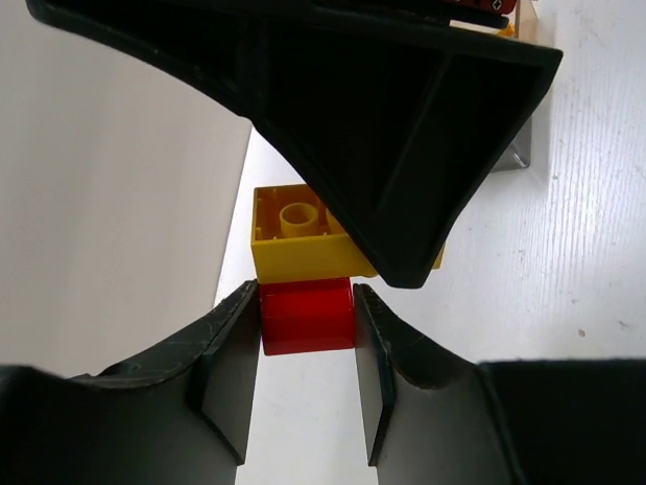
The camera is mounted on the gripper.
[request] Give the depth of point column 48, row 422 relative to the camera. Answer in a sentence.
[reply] The camera's distance to point column 48, row 422 comes out to 1.6 inches.
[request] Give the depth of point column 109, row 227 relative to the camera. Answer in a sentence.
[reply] The camera's distance to point column 109, row 227 comes out to 19.9 inches.
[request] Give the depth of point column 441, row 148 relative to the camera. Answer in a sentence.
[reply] The camera's distance to point column 441, row 148 comes out to 4.2 inches.
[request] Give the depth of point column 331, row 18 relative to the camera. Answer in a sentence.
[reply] The camera's distance to point column 331, row 18 comes out to 2.9 inches.
